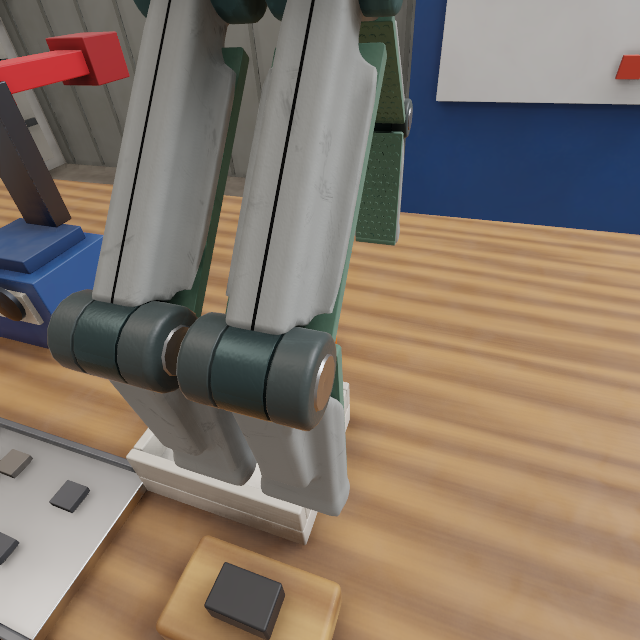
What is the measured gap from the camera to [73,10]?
2.88 m

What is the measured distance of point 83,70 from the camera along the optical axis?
58.9cm

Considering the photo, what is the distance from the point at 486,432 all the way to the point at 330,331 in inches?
17.25

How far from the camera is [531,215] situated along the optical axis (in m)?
1.58

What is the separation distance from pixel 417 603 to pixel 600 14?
59.98 inches

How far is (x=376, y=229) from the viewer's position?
259 millimetres

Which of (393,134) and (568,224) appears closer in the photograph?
(393,134)

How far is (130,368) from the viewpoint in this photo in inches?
3.31

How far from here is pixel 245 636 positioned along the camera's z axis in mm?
303

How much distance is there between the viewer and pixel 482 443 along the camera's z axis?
452 millimetres

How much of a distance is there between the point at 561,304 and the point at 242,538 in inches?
21.74

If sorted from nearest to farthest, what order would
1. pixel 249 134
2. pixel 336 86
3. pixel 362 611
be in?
pixel 336 86 < pixel 362 611 < pixel 249 134

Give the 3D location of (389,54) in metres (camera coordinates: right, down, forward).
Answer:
(0.030, -0.114, 0.176)

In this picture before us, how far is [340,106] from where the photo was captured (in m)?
0.08

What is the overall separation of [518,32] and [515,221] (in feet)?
2.09

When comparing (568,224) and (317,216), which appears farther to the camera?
(568,224)

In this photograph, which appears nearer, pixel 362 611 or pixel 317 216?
pixel 317 216

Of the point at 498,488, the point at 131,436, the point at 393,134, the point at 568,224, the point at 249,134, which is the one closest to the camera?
the point at 393,134

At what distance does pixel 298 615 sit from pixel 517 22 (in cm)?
154.6

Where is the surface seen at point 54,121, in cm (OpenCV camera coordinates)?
(-229.9, -171.9, 354.6)

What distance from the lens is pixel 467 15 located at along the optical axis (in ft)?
4.06

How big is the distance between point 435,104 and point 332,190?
160.4 cm

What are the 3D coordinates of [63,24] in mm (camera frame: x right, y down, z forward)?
(-1861, -2144, 2970)
